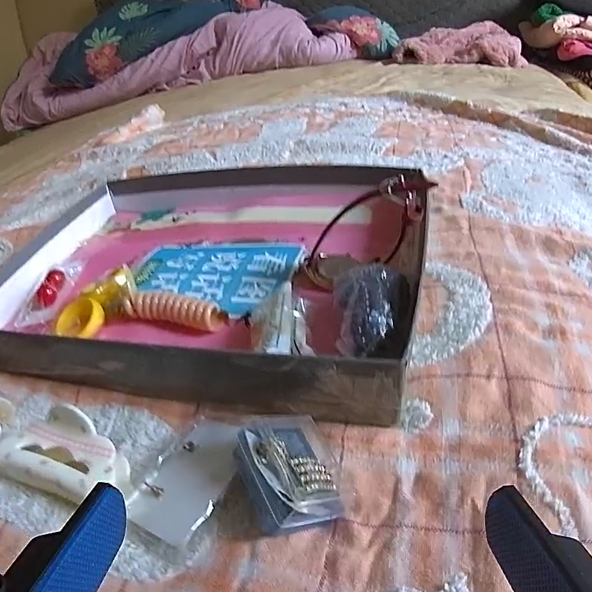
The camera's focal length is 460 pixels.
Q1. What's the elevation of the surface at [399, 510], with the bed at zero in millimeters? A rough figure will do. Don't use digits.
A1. zero millimetres

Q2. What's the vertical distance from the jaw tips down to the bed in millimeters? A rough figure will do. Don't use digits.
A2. forty-seven millimetres

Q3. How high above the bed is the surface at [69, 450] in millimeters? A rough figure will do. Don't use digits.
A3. eighteen millimetres

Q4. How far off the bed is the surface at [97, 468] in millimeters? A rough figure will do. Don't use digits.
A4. eighteen millimetres

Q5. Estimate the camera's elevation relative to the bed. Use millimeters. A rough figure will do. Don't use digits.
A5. one hundred sixty-two millimetres

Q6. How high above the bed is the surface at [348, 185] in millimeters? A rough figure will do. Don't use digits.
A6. sixteen millimetres

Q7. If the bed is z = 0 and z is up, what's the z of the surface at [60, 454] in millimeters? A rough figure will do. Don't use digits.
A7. eighteen millimetres

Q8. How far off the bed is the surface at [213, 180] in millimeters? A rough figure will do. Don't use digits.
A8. twenty-five millimetres

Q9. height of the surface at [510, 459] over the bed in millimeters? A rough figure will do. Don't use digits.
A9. zero millimetres

